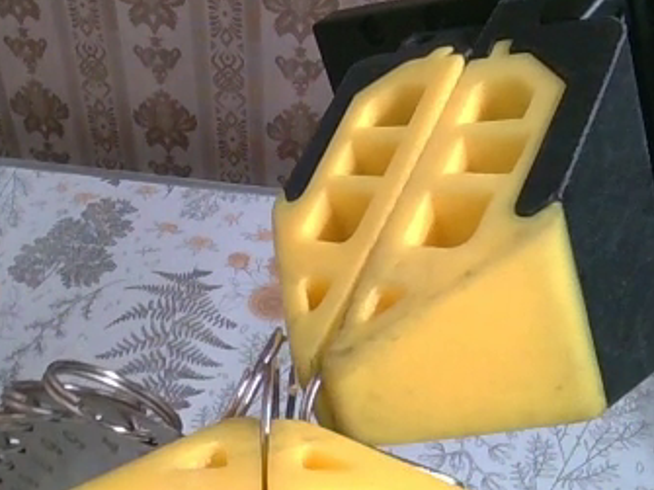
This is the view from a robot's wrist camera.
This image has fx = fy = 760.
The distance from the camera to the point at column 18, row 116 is 0.786 meters.
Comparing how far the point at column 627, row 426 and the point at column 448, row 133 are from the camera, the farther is the point at column 627, row 426.
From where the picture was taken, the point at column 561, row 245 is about 0.102 meters away.
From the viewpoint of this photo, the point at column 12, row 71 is 0.750 meters away.
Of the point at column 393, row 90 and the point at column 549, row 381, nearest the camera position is the point at column 549, row 381.
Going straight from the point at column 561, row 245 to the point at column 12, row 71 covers 0.760 meters.
